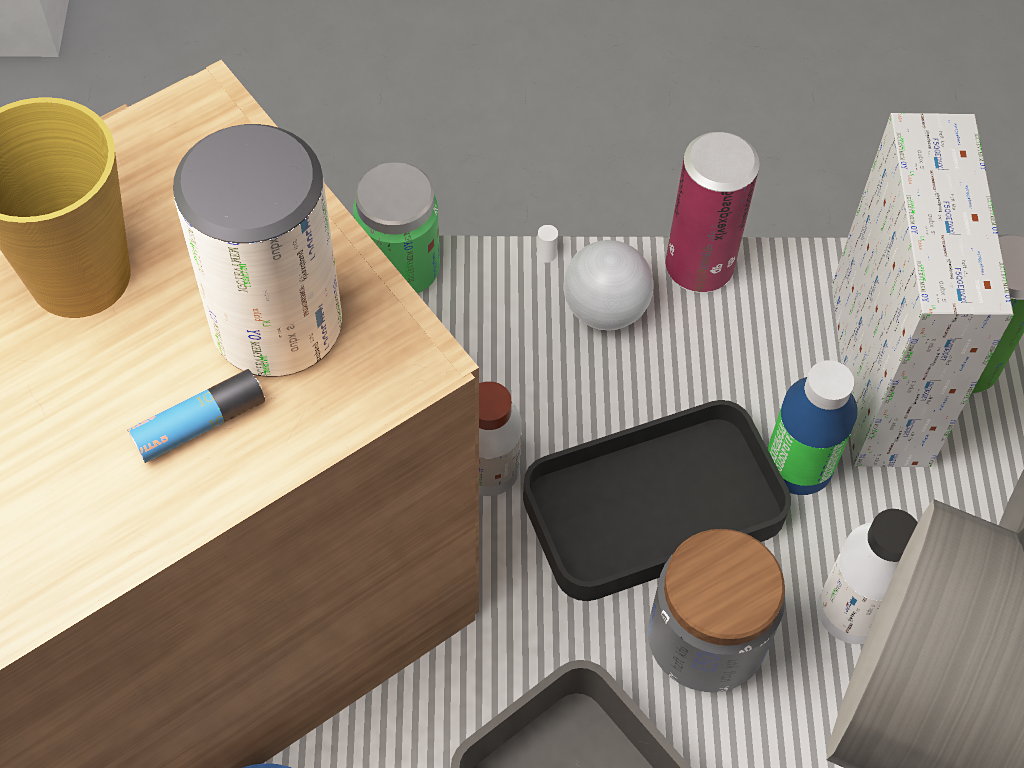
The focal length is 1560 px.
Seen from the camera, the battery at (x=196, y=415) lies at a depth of twenty-nine inches.
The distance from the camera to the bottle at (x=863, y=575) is thirty-eight inches.
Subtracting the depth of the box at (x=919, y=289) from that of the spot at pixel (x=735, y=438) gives seven inches.
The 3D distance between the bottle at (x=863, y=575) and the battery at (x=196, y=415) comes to eighteen inches.
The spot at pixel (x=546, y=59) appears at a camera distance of eighty-six inches.
